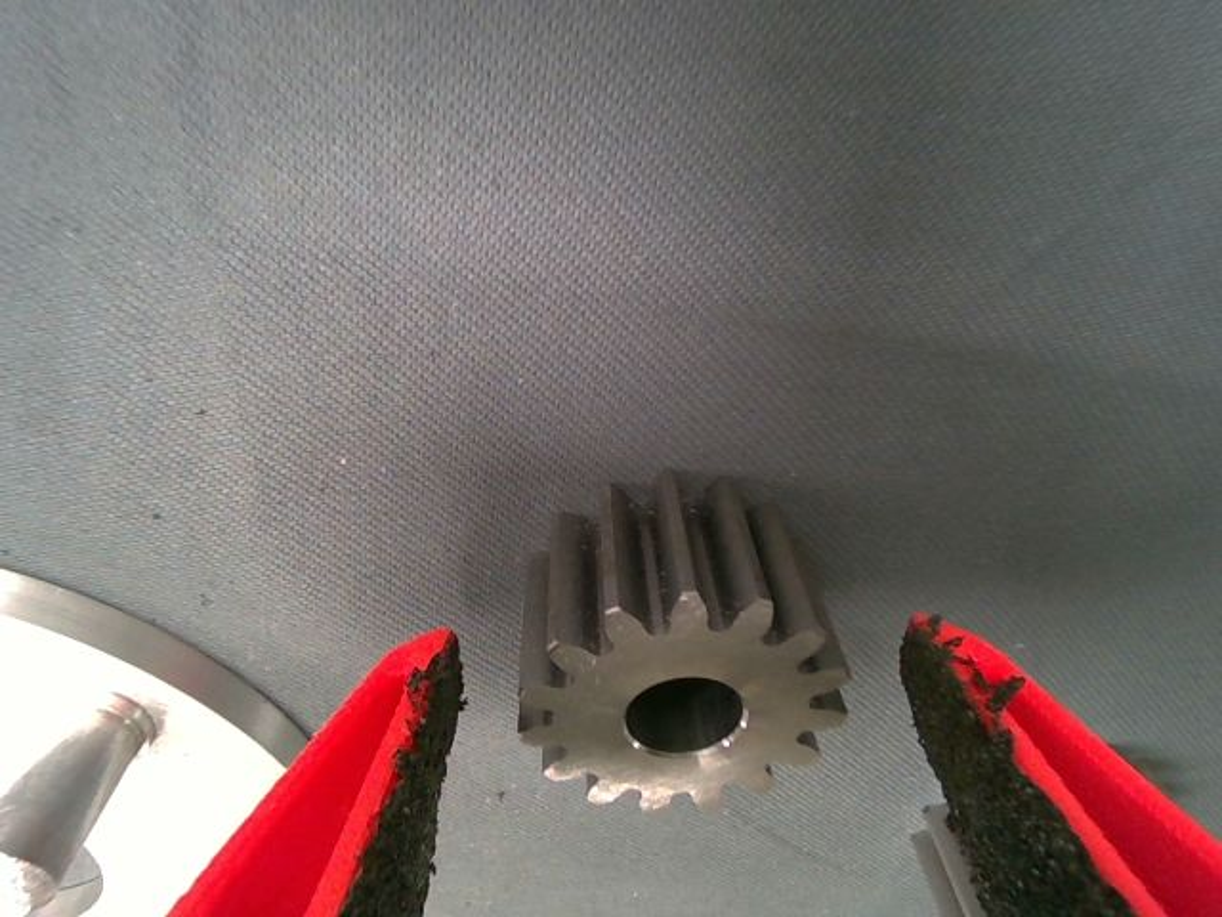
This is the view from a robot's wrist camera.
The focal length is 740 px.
Determine whether the gear is wider than 6 centimetres. Write 1 for yes and 0 for no.
0
What's the z-distance of the gear from the camera, in cm?
Roughly 8.3 centimetres from the viewpoint.
